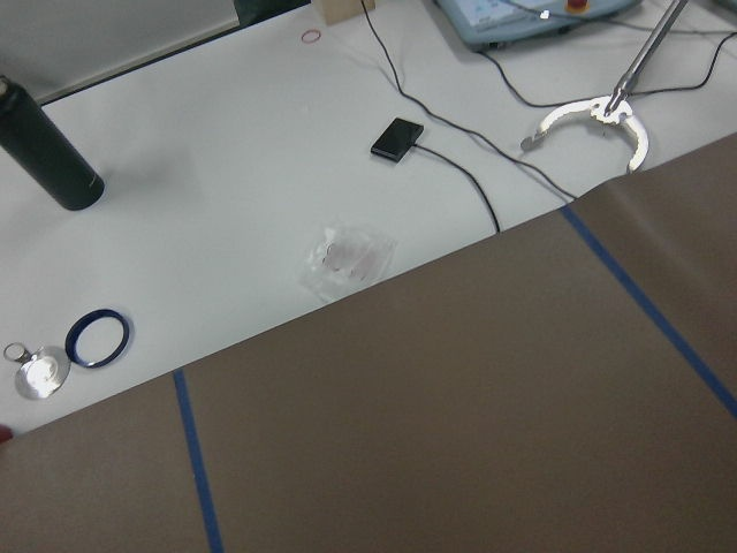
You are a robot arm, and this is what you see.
Q: distance between the spot at [446, 136] and the spot at [385, 480] in cm? Number only. 53.2
Would you say the spot at [500, 186] or the spot at [385, 480] is farther from the camera? spot at [500, 186]
How far away from the viewer does the black bottle at [46, 143] sit in cm? Number only. 75.4
Does the spot at [446, 136] lie beyond 190 centimeters of the camera? (yes/no) No
How much more distant than the spot at [318, 357] is the spot at [122, 189] in cm? Number only. 34.8
which is deeper the spot at [357, 394] or the spot at [314, 210] spot at [314, 210]
